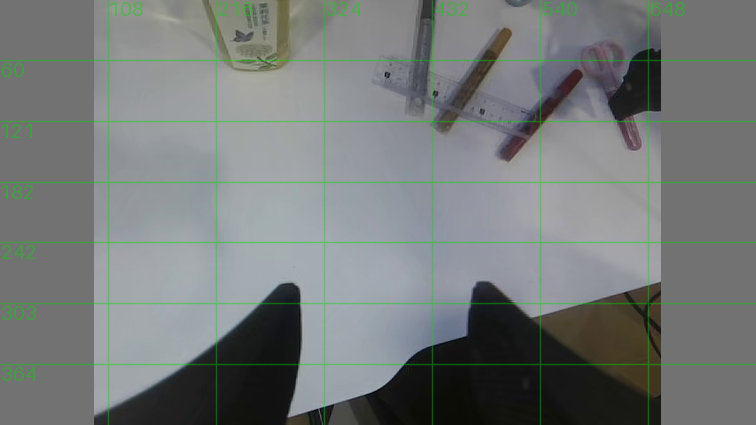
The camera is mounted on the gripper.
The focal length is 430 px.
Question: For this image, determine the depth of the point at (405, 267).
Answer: about 41.4 centimeters

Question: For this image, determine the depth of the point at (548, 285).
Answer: about 44.1 centimeters

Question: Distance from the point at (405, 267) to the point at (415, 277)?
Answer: about 1.3 centimeters

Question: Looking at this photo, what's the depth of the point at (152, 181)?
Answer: about 37.8 centimeters

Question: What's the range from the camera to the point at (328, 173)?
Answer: about 40.8 centimeters

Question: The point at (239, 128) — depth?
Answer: about 39.7 centimeters

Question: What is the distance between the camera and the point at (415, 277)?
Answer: about 41.5 centimeters

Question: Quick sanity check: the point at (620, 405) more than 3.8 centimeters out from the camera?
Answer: yes

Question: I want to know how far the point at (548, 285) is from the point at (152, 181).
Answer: about 38.4 centimeters

